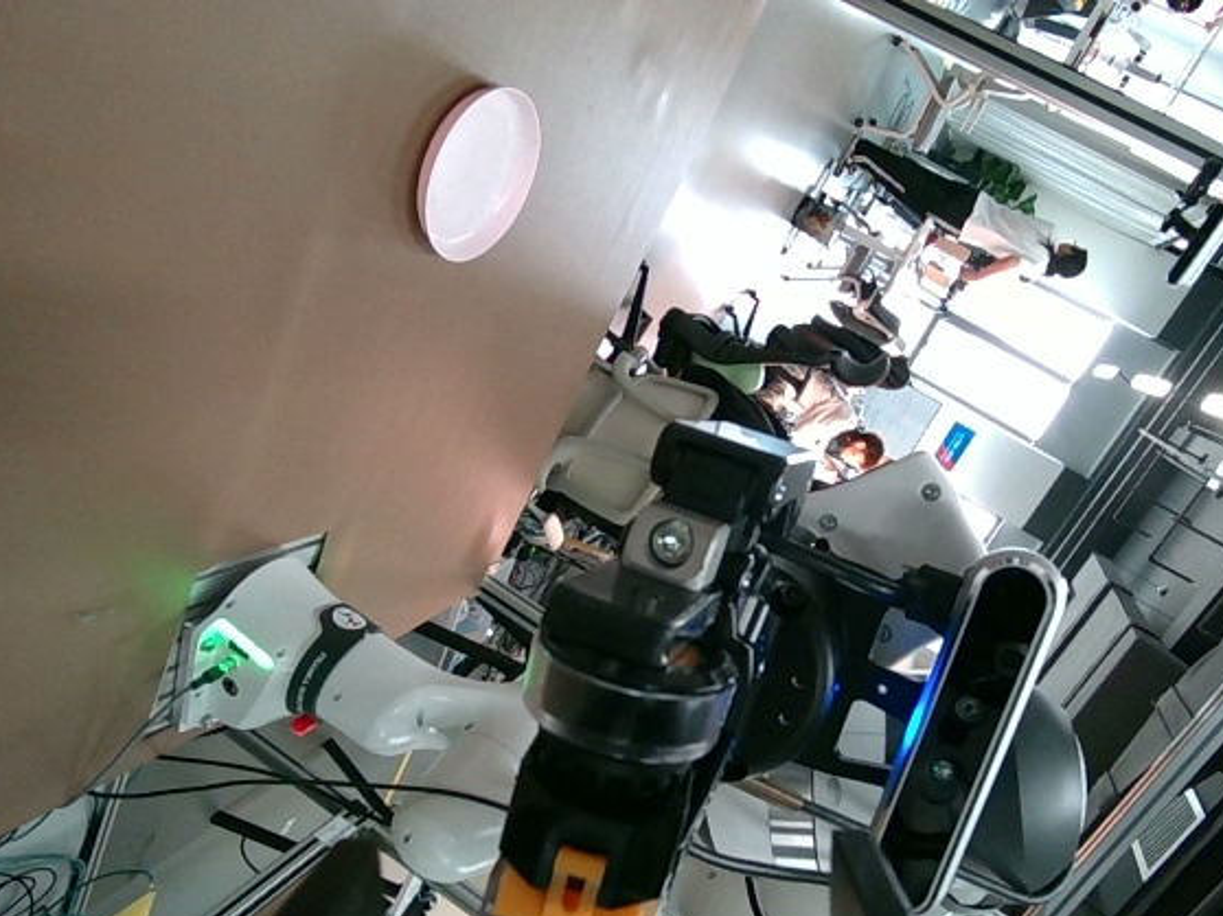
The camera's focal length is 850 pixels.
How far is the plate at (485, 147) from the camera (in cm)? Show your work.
Physical size ~ 18.9 cm
Edge pixels: (455, 262), (499, 87)
Apparent size = sqrt((499 - 455)**2 + (262 - 87)**2) = 180 px
Depth = focal length * physical size / apparent size = 850 * 18.9 / 180 = 89.2 cm
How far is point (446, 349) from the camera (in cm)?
107.0
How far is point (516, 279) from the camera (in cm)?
112.9
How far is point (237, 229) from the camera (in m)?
0.68
